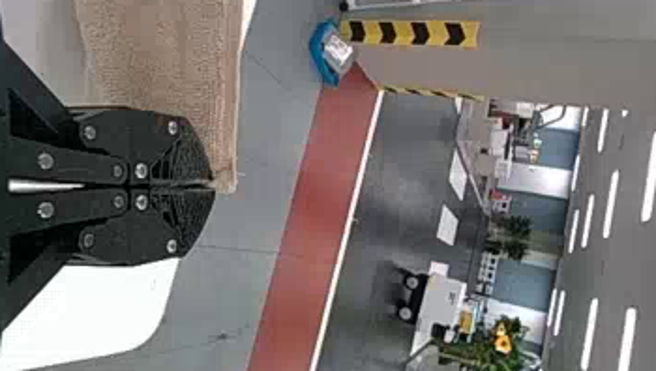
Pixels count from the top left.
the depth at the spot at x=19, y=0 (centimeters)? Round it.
32

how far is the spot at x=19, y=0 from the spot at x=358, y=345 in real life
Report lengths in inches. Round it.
154

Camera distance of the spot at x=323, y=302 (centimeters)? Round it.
292

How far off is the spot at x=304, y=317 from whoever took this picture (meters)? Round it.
2.68

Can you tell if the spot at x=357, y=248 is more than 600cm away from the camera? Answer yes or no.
No

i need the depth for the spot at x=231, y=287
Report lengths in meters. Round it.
1.91

